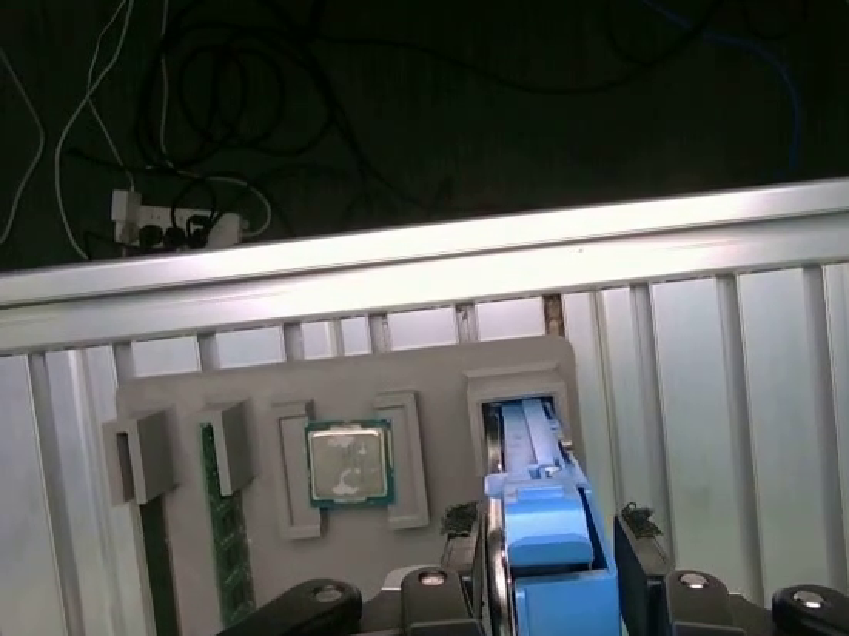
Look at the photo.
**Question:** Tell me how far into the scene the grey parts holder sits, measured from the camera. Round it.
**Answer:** Depth: 0.27 m.

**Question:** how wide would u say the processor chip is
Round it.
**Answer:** The processor chip: about 0.04 m.

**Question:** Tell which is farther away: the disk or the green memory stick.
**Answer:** I'd go with the green memory stick.

